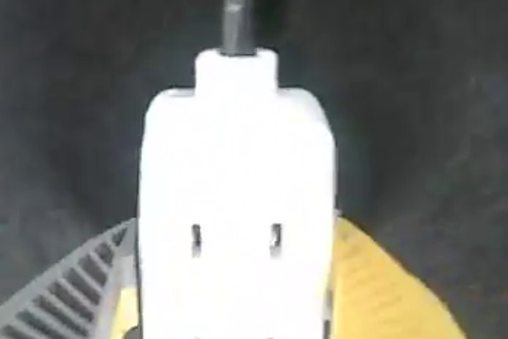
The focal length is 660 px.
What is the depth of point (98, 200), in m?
0.124
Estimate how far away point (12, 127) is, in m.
0.117
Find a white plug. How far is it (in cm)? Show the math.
Location: (237, 183)
Endpoints: (139, 219), (333, 219)
Size in pixels = 333 − 139 = 194 px
Real size ≈ 3.2 cm
Distance = focal length × real size ÷ size in pixels = 660 × 3.2 ÷ 194 = 10.9 cm
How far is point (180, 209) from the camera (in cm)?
10.6
